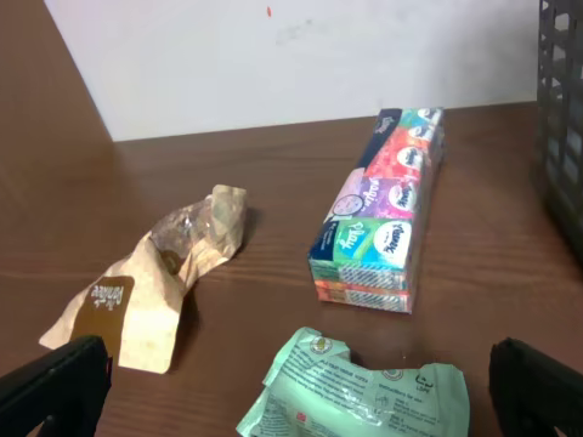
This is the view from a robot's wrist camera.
Q1. Operator question: is the green pouch seen at (x=356, y=395) to the gripper's left in this view? Yes or no?
A1. No

Q2. How much distance separates the camera from the green pouch seen at (x=356, y=395)? No need to be exact.
A2. Roughly 20 centimetres from the viewpoint.

